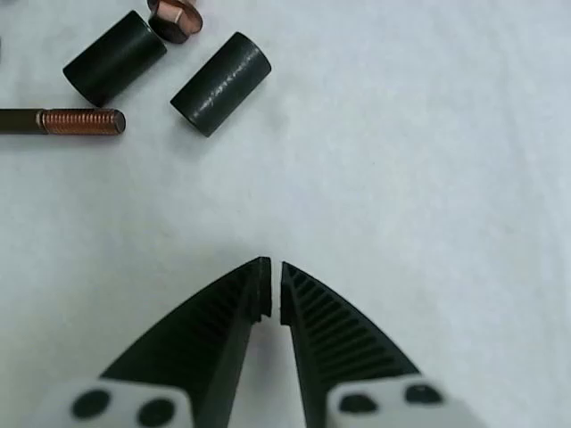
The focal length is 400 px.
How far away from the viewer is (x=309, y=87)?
152mm

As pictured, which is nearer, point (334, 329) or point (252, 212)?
point (334, 329)

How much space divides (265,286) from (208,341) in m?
0.03

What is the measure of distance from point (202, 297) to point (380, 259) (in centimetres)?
6.6

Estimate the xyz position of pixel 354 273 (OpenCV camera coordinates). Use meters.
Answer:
(0.022, 0.021, 0.144)

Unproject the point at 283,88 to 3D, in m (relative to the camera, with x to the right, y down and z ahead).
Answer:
(-0.004, -0.048, 0.153)

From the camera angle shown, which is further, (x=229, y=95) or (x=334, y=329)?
(x=229, y=95)

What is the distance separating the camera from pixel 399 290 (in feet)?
0.47

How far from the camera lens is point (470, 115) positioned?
14.5 centimetres

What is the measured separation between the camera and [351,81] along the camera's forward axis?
150 millimetres

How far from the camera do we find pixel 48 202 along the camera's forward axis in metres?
0.16

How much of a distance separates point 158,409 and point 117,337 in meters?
0.09

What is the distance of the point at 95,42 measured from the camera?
148 mm

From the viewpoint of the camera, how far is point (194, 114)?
0.14 m

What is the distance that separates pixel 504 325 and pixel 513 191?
4.7 cm

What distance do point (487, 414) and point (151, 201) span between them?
141mm

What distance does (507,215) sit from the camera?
0.14 metres

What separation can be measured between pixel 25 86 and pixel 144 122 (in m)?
0.05

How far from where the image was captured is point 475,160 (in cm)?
14.4

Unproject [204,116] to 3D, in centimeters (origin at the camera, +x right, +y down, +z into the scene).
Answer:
(-3.2, -3.5, 14.3)
